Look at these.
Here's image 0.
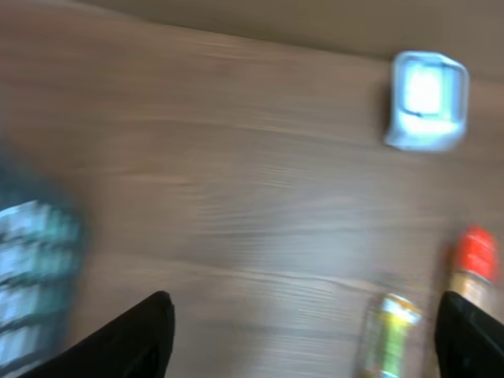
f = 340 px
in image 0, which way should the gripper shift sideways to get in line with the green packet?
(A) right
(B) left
A
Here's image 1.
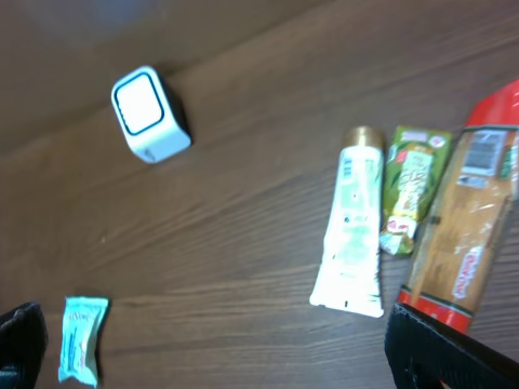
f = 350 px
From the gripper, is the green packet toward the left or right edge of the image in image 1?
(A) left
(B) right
B
